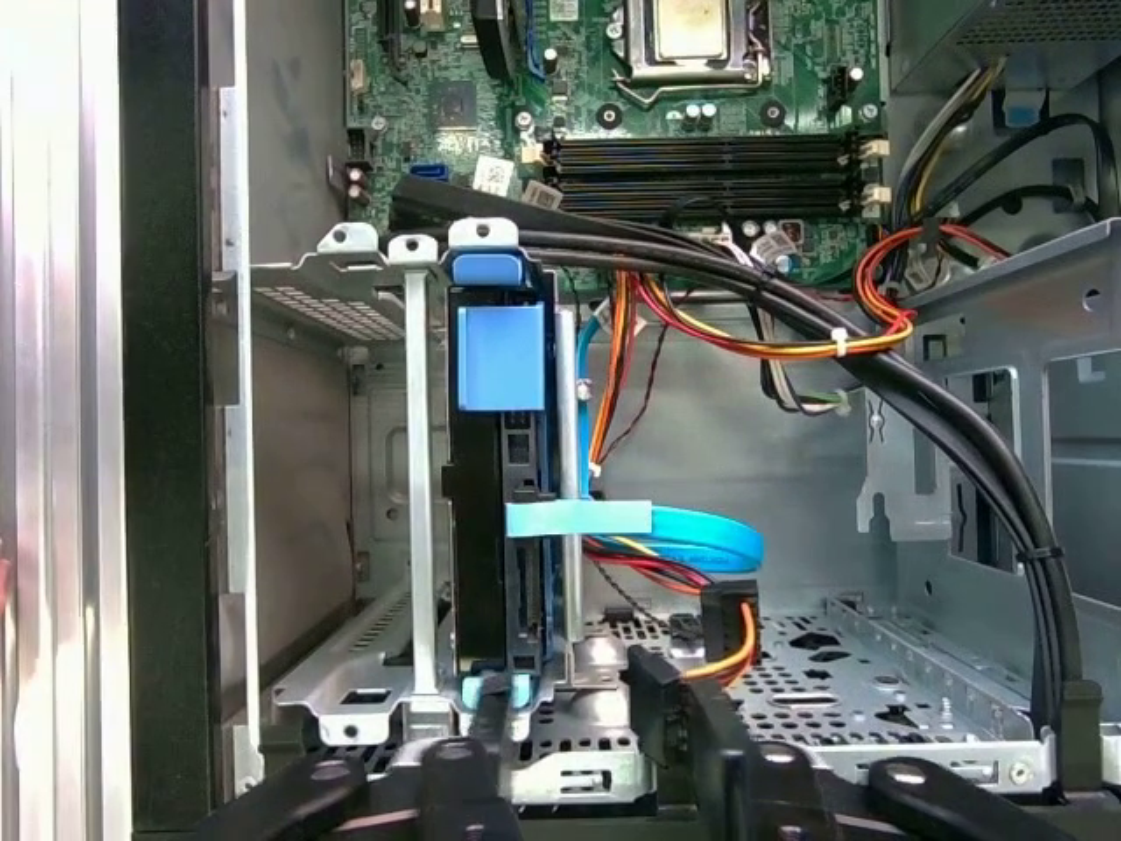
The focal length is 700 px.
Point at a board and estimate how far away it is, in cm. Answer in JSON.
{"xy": [438, 113], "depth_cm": 31.6}
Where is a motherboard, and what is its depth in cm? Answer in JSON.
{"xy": [671, 113], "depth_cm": 31.6}
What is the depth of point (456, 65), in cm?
31.7
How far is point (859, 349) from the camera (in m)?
0.229
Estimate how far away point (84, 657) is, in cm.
33.0
